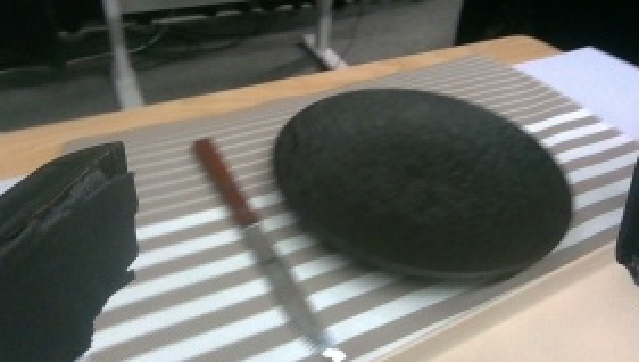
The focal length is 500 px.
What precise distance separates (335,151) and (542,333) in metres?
0.181

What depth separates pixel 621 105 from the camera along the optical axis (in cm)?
47.8

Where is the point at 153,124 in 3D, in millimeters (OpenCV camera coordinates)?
(-149, -52, 446)

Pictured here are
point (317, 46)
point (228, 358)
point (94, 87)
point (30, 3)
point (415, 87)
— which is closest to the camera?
point (228, 358)

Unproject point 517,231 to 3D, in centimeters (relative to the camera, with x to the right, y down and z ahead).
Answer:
(12.5, 3.1, 31.2)

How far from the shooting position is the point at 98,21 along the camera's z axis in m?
1.847

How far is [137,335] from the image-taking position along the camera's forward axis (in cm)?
25.9

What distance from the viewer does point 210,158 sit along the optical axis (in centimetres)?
36.2

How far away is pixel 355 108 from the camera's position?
1.338 ft

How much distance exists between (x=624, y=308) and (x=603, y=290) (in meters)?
0.014

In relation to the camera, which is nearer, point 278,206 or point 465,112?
point 278,206

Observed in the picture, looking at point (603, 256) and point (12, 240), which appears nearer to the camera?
point (12, 240)

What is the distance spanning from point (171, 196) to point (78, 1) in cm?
174.6

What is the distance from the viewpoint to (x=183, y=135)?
15.77 inches

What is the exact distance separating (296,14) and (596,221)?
2.133 m

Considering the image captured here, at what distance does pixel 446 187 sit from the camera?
0.352 meters

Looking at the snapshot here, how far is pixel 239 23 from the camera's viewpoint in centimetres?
215.1

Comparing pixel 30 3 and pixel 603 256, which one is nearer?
pixel 603 256

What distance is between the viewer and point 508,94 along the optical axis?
48.5 centimetres

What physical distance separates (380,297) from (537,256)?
9.3 cm

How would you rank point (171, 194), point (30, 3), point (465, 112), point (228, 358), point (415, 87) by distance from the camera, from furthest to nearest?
point (30, 3)
point (415, 87)
point (465, 112)
point (171, 194)
point (228, 358)

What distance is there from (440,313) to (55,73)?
71.97 inches

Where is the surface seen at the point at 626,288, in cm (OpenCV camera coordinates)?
(18.3, 6.4, 29.4)
